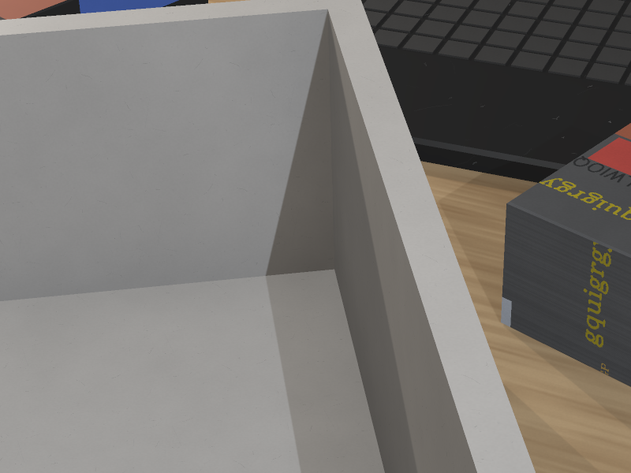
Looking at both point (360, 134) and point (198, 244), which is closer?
point (360, 134)

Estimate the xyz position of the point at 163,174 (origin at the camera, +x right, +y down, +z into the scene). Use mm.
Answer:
(-59, -24, 603)

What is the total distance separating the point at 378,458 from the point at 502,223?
0.541ft

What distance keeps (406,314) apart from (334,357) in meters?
0.144

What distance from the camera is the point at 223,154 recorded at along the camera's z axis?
1.974ft

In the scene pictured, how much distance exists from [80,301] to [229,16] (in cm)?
13.5

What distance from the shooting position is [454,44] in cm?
78.6

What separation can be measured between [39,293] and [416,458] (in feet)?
0.739

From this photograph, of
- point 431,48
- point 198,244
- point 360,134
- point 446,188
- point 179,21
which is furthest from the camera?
point 431,48

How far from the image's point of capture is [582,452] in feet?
1.784

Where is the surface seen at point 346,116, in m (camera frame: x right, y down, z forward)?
(0.011, -0.043, 0.547)

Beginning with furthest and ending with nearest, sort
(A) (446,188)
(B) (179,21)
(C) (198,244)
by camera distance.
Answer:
(A) (446,188) > (C) (198,244) > (B) (179,21)

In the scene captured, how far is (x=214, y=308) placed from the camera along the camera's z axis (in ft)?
2.024

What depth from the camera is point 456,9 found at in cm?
82.1

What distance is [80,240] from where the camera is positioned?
61.5cm

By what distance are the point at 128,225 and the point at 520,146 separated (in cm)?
19.1

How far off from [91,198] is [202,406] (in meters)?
0.098

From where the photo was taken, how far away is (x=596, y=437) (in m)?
0.550

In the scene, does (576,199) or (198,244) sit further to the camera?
(198,244)

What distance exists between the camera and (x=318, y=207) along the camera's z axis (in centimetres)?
62.1

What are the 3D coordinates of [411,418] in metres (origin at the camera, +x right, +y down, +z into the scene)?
(0.028, 0.054, 0.457)

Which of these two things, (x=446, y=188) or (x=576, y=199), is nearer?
(x=576, y=199)

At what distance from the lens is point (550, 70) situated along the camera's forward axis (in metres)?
0.759
